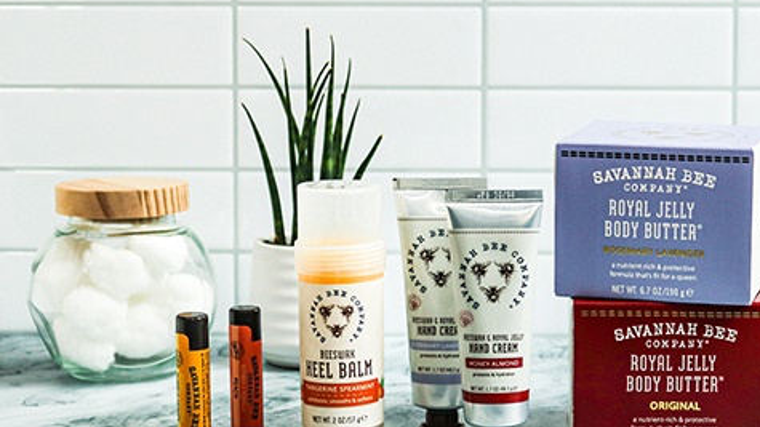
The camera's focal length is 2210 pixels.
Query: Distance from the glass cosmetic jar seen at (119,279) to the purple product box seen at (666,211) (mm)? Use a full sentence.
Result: The actual distance between the purple product box seen at (666,211) and the glass cosmetic jar seen at (119,279) is close to 311 millimeters.
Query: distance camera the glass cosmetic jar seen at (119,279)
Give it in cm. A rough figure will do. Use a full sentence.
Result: The camera sees the glass cosmetic jar seen at (119,279) at a depth of 116 centimeters.
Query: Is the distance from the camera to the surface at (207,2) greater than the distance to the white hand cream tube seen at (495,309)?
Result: yes
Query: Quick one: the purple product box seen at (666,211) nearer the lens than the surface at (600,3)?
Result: yes
